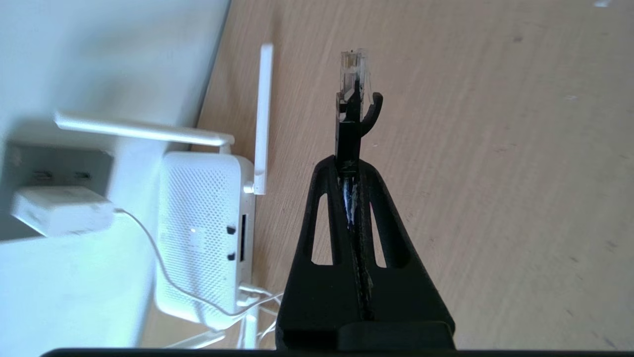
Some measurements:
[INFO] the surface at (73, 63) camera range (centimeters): 28
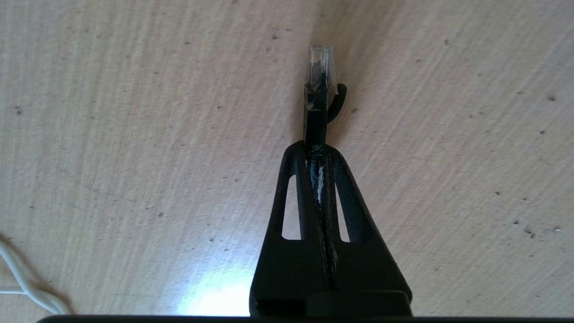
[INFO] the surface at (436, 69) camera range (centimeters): 10
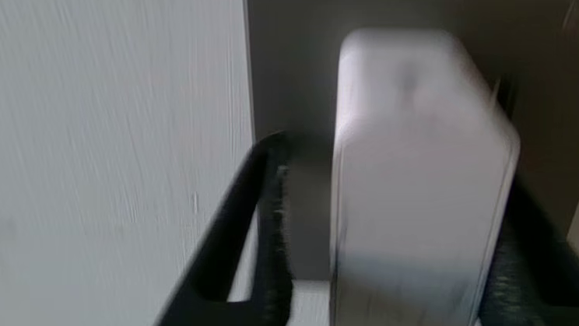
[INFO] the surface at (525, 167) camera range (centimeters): 13
